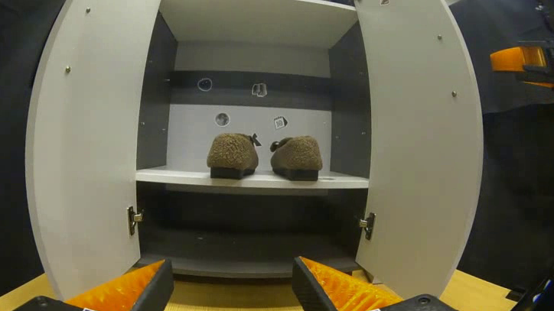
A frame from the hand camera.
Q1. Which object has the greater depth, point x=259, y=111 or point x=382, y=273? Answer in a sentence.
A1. Ranking point x=259, y=111 and point x=382, y=273 by depth, the farther comes out as point x=259, y=111.

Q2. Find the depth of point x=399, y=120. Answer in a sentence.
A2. Point x=399, y=120 lies at roughly 39.1 cm from the camera.

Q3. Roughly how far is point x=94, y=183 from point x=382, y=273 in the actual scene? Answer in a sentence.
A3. Point x=94, y=183 and point x=382, y=273 sit about 52.0 cm from each other.

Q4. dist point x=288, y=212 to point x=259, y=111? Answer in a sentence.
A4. The distance separating point x=288, y=212 and point x=259, y=111 is roughly 36.2 cm.

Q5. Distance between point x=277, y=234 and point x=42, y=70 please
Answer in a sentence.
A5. Point x=42, y=70 lies at a distance from point x=277, y=234 of about 68.2 cm.

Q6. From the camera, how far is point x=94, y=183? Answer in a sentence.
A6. From the viewpoint of this photo, point x=94, y=183 is 27.2 cm away.

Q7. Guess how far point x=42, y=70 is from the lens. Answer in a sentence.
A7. Point x=42, y=70 has a depth from the camera of 13.8 cm.

